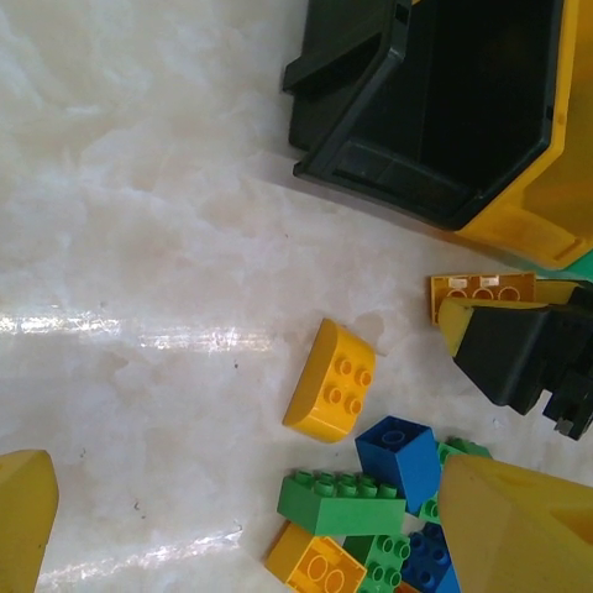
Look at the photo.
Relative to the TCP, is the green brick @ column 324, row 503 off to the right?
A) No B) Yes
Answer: B
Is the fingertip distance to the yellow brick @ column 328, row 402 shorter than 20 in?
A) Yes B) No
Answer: A
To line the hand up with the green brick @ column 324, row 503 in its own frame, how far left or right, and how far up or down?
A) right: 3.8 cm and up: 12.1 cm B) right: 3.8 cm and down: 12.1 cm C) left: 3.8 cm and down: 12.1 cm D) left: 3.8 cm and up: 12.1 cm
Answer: B
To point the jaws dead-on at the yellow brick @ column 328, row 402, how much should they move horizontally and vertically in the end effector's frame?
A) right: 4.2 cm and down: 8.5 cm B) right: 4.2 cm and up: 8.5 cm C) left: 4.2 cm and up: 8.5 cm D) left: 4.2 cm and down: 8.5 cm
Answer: A
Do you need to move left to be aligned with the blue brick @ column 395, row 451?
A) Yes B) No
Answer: B
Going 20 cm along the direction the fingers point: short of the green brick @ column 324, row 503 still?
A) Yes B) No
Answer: B
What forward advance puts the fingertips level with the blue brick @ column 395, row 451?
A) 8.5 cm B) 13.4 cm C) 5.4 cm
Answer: B
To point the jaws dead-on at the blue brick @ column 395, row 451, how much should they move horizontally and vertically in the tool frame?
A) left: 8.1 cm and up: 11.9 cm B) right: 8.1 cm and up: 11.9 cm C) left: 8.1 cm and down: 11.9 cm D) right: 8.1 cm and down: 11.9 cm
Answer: D
